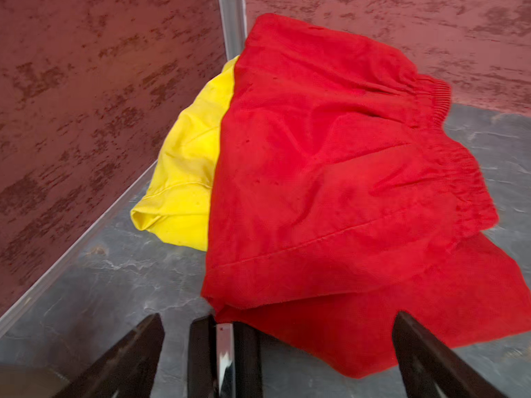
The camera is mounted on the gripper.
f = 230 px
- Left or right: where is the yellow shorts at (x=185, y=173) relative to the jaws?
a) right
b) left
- b
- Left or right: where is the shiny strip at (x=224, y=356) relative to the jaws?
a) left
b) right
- a
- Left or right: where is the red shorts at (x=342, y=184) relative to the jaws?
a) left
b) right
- b
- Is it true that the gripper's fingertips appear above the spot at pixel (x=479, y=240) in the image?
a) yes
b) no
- b
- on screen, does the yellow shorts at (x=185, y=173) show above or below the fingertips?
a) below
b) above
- b
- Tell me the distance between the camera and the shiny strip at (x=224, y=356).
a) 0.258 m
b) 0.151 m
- b
